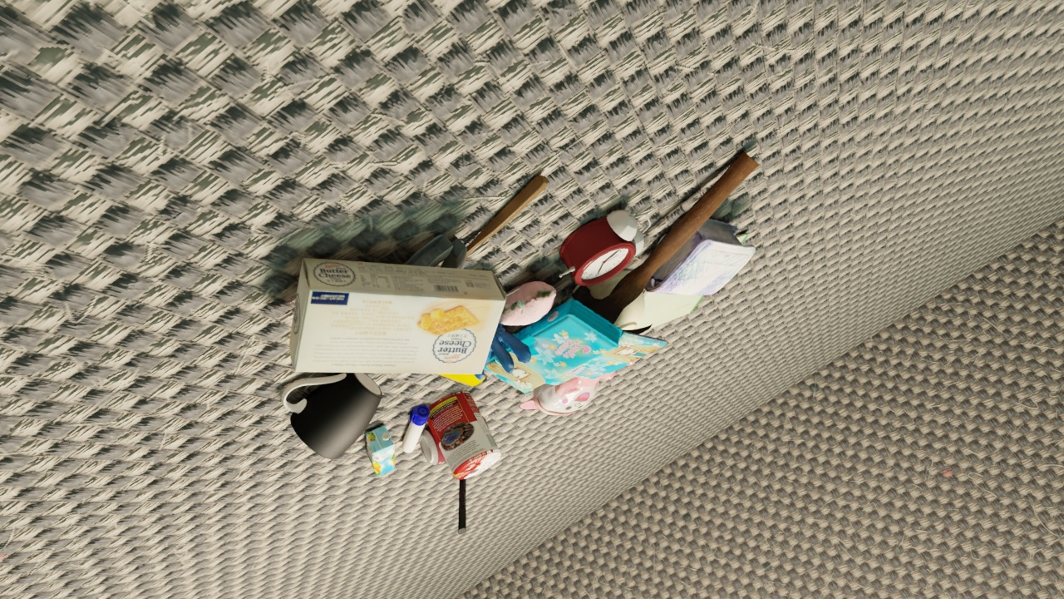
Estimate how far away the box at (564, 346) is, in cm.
111.1
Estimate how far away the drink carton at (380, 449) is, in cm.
123.9
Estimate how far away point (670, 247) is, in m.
1.054
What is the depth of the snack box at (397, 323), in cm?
80.1
